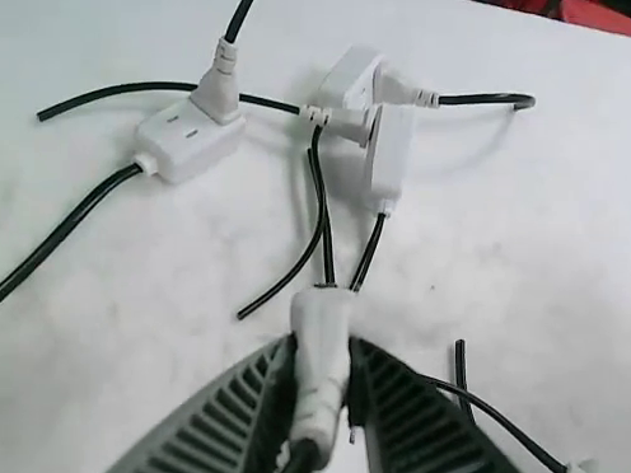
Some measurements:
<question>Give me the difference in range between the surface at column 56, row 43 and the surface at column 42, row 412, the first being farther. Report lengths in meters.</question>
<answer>Approximately 0.118 m.</answer>
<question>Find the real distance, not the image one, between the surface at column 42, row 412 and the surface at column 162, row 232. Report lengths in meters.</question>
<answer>Approximately 0.090 m.</answer>
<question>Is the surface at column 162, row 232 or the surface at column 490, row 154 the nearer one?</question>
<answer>The surface at column 162, row 232.</answer>
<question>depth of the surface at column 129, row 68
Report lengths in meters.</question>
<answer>Approximately 0.327 m.</answer>
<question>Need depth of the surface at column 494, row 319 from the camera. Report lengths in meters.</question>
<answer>Approximately 0.277 m.</answer>
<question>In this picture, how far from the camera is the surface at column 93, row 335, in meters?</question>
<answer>Approximately 0.229 m.</answer>
